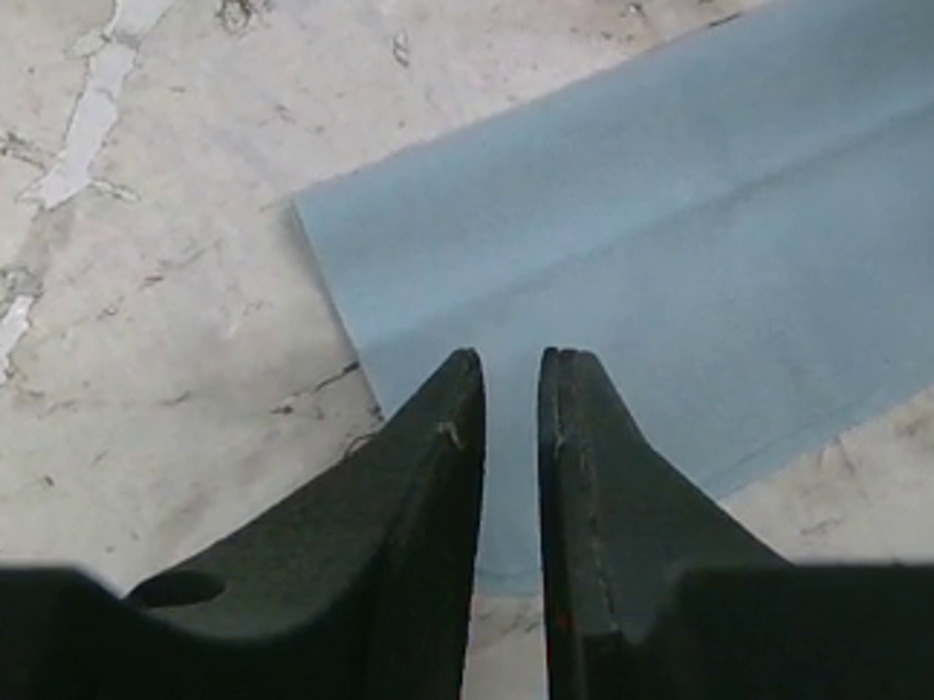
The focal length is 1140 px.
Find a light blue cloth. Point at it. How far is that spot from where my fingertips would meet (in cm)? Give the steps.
Where the fingertips would meet: pixel (513, 376), depth ≈ 14.9 cm
Light blue cloth: pixel (785, 218), depth ≈ 18.9 cm
Forward = object depth - fingertip depth = 18.9 - 14.9 = 4.0 cm
Right of the fingertips ≈ 4.3 cm
Down from the fingertips ≈ -2.1 cm
Straight-line distance = √(forward² + right² + down²) = √(4.0² + 4.3² + (-2.1)²) = 6.2 cm
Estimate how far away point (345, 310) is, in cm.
16.8
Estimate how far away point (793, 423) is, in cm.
18.4
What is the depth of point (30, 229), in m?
0.161
